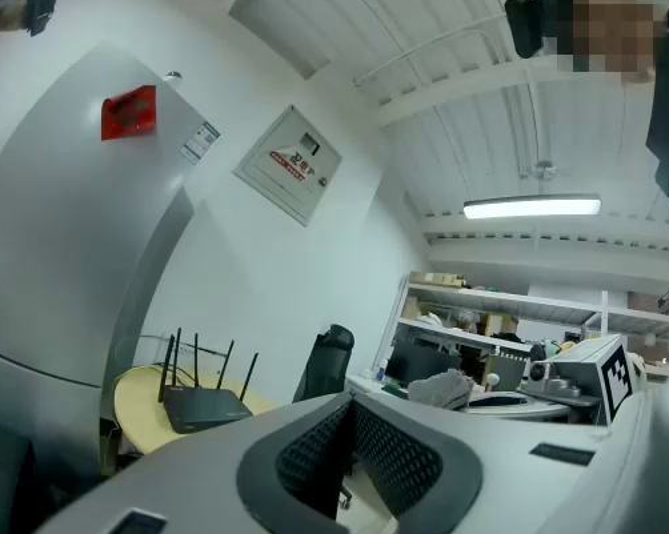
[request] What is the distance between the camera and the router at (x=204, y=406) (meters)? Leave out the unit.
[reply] 0.45
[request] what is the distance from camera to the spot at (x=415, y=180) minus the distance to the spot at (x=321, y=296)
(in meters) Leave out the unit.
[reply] 0.96
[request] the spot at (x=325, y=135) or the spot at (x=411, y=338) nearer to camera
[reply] spot at (x=325, y=135)
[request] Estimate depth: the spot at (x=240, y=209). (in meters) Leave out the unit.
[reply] 0.94
